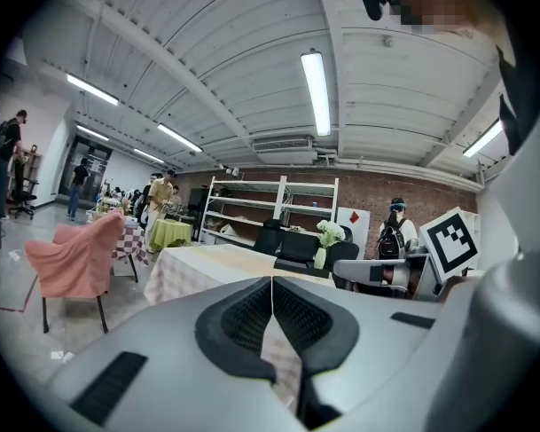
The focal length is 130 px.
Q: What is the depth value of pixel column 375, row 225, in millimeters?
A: The camera is 2222 mm from pixel column 375, row 225.
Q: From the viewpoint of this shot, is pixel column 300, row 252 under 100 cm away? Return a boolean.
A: False
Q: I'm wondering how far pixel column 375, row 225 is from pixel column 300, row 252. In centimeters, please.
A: ~168.8 cm
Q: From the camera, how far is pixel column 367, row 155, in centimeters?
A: Its depth is about 240.5 cm.
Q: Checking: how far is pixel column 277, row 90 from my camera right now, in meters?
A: 1.483 m.
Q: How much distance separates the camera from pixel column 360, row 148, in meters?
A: Roughly 2.273 m from the viewpoint.
